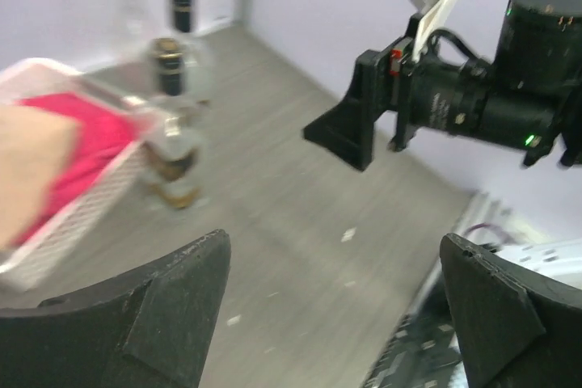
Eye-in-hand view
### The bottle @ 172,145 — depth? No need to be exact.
roughly 40 centimeters

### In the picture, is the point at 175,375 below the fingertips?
yep

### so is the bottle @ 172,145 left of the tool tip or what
yep

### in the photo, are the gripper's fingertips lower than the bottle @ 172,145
yep

